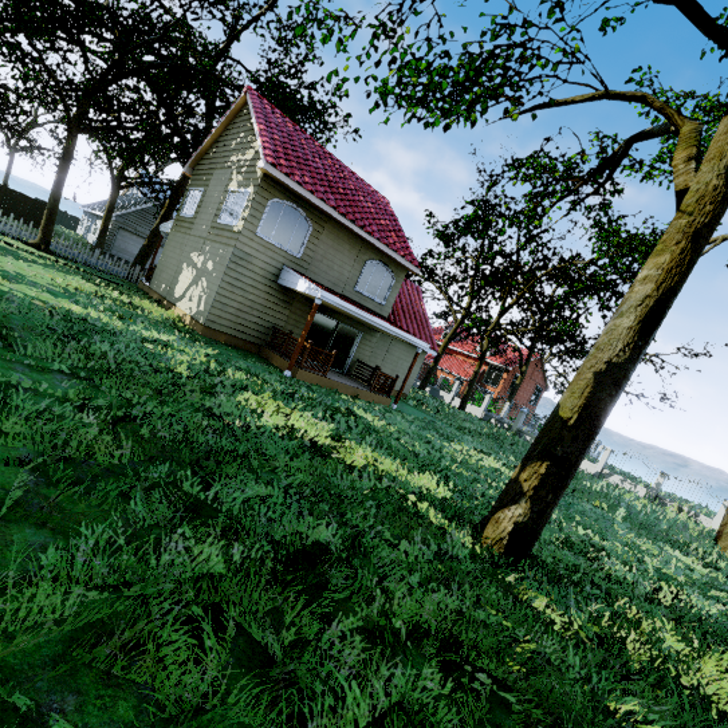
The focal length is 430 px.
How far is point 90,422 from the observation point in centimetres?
499

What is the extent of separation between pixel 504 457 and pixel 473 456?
418cm

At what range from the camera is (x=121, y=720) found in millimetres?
1985

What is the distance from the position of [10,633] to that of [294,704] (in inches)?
61.3

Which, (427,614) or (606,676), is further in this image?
(606,676)

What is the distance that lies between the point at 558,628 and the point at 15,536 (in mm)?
5273

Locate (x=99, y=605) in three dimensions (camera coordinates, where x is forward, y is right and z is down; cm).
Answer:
(258, -162, 149)

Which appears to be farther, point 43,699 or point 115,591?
point 115,591

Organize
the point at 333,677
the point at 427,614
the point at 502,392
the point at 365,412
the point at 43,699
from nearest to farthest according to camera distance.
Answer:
the point at 43,699, the point at 333,677, the point at 427,614, the point at 365,412, the point at 502,392

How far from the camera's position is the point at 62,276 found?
599 inches

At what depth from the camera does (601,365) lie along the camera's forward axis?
644cm

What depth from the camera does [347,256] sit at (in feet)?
60.5

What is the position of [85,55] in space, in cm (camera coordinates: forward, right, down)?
(1932, -1190, -1310)

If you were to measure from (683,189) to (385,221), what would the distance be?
1494 cm

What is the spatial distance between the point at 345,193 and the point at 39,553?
724 inches

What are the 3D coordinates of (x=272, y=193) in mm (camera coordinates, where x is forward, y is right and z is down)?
(15741, -3246, -6029)

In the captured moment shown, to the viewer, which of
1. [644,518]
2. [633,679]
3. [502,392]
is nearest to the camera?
[633,679]

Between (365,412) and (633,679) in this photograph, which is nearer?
(633,679)

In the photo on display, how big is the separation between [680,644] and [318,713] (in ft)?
18.3

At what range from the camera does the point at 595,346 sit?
6.72 meters

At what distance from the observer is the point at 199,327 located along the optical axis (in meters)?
15.9

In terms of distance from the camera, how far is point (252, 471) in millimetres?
5572

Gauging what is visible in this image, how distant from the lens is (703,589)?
946cm
